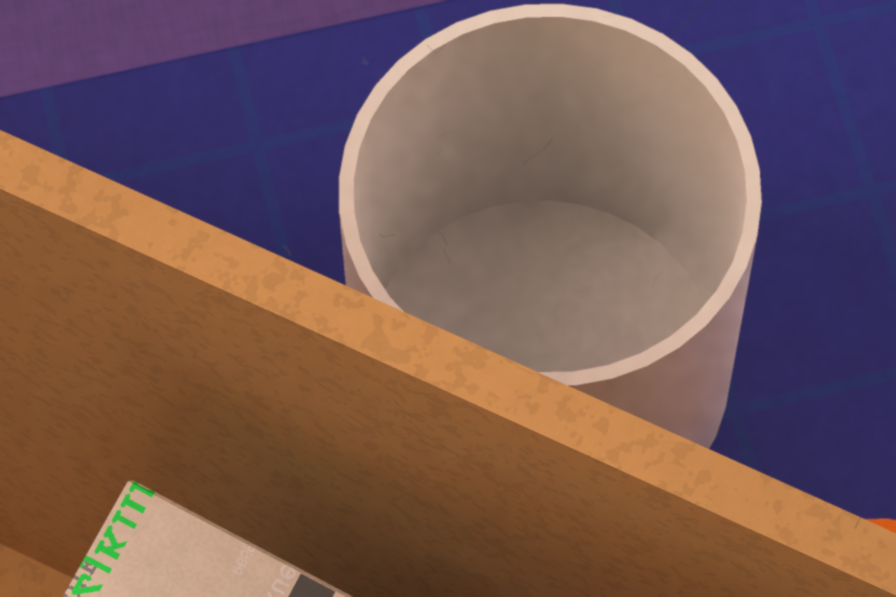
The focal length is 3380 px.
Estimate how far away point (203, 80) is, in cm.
80.9
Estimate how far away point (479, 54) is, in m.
0.72
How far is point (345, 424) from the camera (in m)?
0.58
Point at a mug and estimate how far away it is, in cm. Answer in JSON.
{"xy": [562, 205], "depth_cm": 79.0}
